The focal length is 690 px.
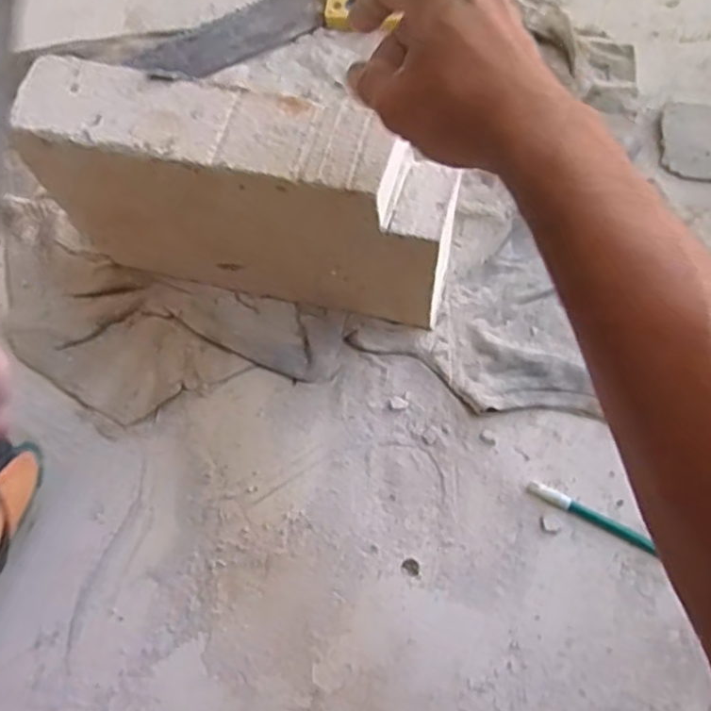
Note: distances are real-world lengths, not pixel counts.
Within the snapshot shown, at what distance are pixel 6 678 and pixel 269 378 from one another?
31.6 cm

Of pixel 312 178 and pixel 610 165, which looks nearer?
pixel 610 165

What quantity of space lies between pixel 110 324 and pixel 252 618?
0.30 metres

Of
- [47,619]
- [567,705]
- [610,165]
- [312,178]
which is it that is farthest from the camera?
[47,619]

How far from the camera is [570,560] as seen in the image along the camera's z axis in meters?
0.56

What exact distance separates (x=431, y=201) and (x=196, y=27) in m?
0.43

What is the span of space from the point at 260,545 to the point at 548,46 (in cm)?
59.5

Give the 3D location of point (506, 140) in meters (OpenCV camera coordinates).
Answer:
(0.063, -0.089, 0.282)

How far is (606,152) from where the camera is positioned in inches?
10.79

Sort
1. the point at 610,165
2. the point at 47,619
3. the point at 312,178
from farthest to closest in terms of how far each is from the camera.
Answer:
the point at 47,619
the point at 312,178
the point at 610,165

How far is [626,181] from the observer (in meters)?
0.27

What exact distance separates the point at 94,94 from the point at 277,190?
0.16 meters

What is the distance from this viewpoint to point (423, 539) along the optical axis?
582 mm

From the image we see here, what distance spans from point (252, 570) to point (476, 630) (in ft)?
0.62

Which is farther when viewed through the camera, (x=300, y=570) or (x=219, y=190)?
(x=300, y=570)

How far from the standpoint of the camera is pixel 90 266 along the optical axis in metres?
0.68

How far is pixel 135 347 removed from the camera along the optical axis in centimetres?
65.5

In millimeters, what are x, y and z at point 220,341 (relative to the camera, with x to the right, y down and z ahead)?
(-124, -13, 641)

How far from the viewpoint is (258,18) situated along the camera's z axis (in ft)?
2.51

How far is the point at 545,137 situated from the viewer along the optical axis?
272 millimetres

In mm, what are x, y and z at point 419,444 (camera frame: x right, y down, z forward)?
(57, 79, 611)

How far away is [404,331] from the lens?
63.4cm

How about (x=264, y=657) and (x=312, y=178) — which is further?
(x=264, y=657)
